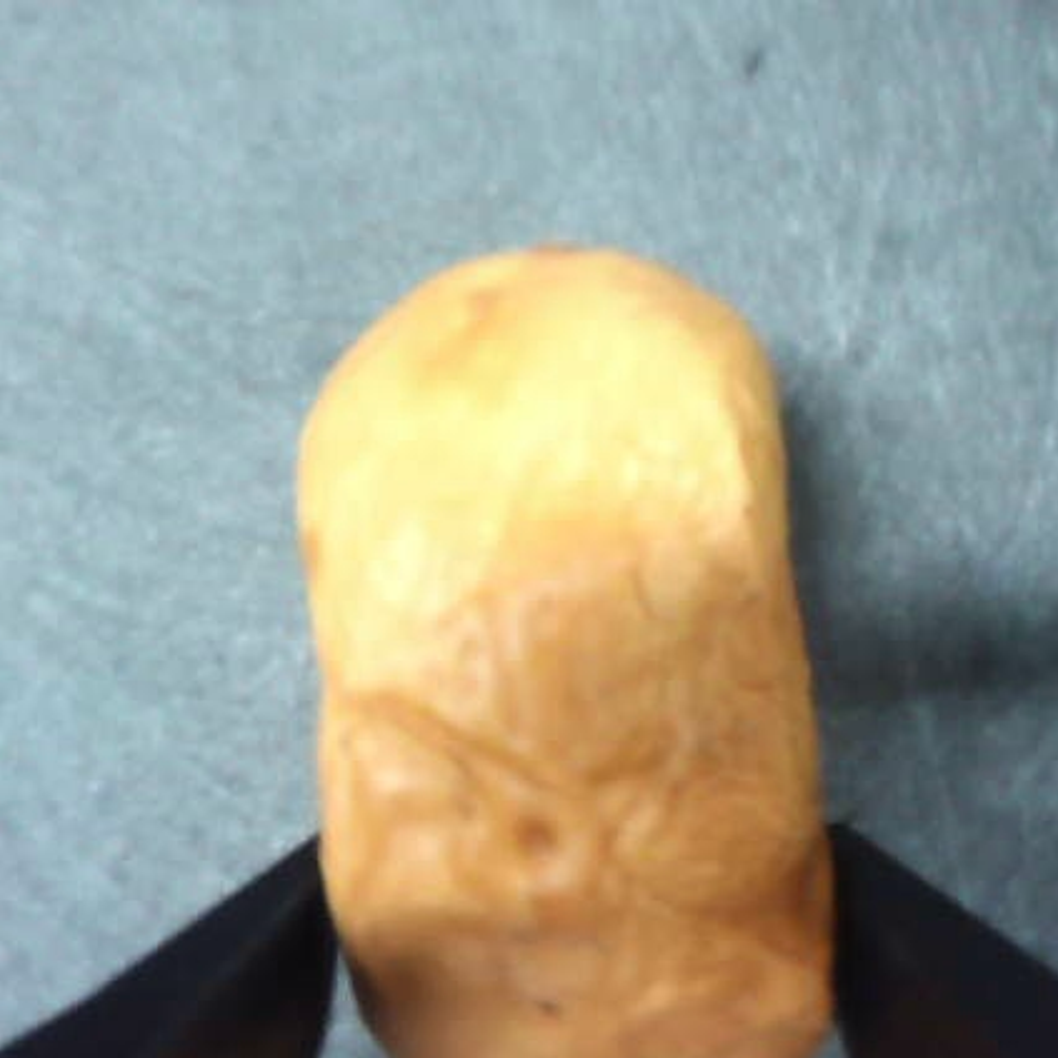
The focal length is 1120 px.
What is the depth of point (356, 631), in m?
0.10
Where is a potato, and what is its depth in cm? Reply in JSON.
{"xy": [559, 679], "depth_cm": 9.3}
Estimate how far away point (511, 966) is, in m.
0.10
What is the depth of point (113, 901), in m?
0.14
